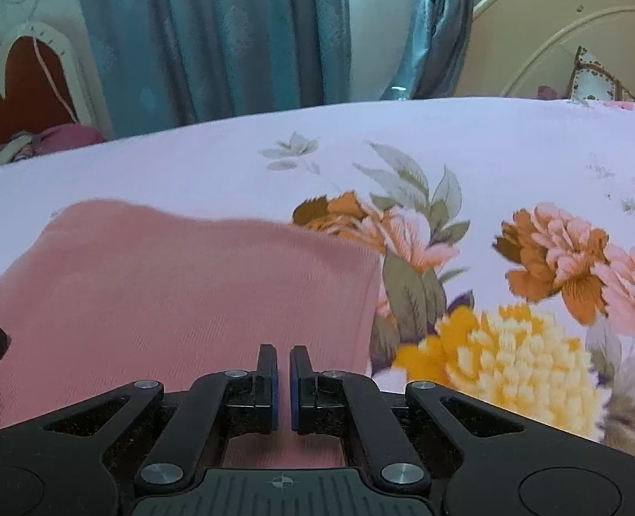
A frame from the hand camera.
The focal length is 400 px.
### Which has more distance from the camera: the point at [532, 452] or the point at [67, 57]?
point at [67, 57]

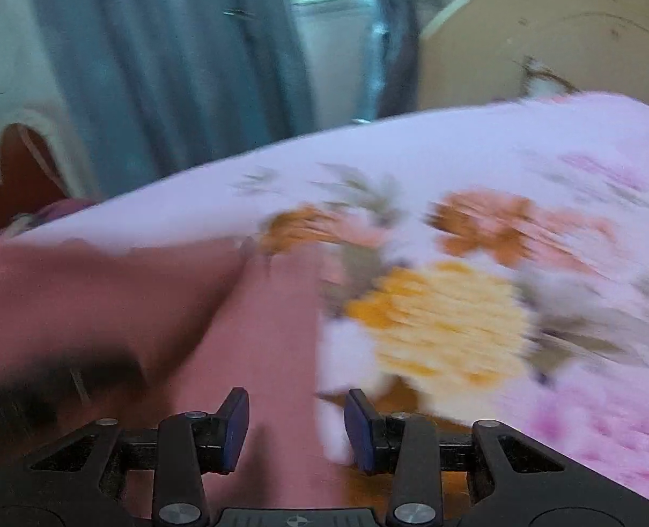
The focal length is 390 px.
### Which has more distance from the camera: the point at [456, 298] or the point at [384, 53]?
point at [384, 53]

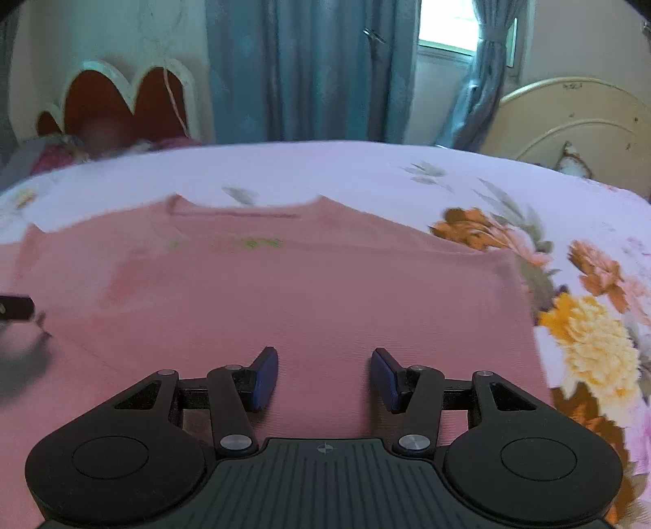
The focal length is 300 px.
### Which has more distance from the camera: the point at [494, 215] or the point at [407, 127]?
point at [407, 127]

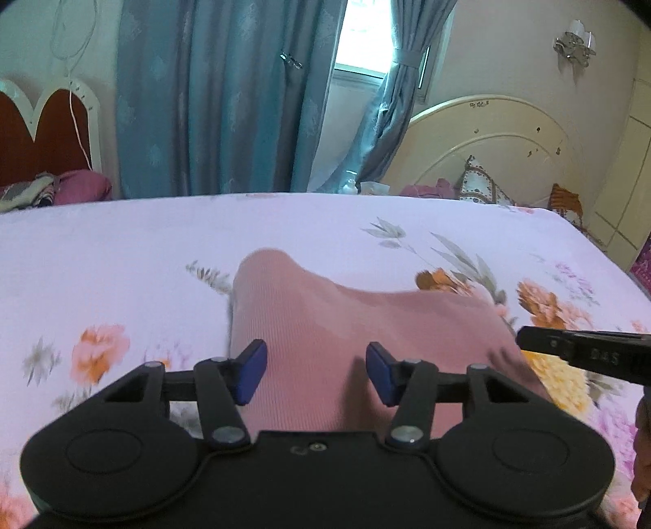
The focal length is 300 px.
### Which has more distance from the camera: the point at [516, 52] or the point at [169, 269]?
point at [516, 52]

